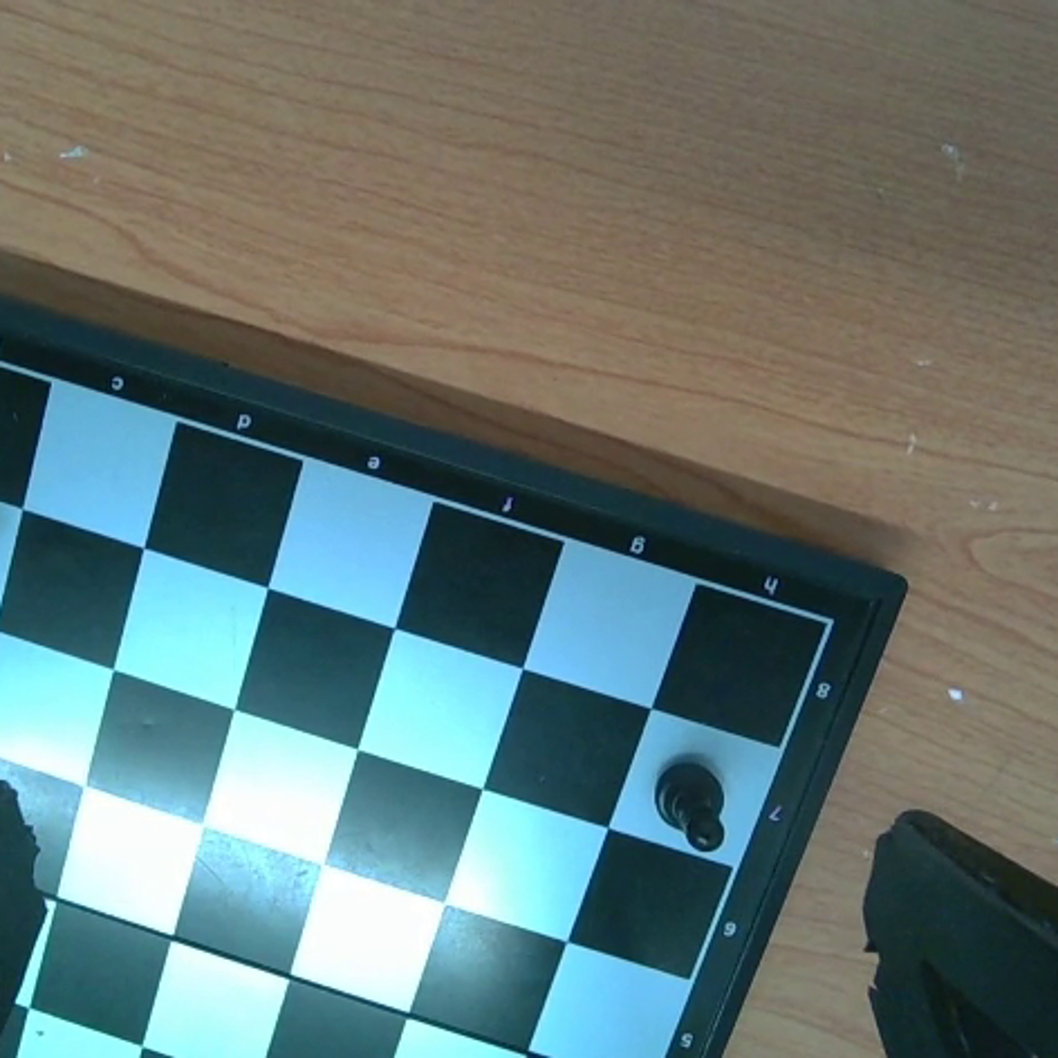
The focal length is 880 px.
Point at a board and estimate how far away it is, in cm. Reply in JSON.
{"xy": [335, 684], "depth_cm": 21.1}
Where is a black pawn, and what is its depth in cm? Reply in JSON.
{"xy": [687, 790], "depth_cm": 20.2}
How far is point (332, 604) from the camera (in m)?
0.208
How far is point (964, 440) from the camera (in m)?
0.209
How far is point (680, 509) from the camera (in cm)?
20.1
